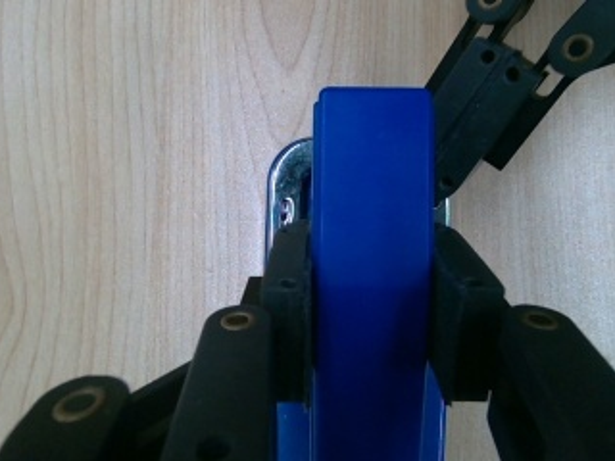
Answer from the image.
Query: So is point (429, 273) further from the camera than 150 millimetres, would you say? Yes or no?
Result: no
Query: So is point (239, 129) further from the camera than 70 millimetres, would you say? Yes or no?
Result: yes
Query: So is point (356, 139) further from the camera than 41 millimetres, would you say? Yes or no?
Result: yes
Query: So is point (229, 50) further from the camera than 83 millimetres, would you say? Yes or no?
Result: yes
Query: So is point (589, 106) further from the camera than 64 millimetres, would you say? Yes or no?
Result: yes
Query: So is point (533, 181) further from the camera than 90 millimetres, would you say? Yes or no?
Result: yes
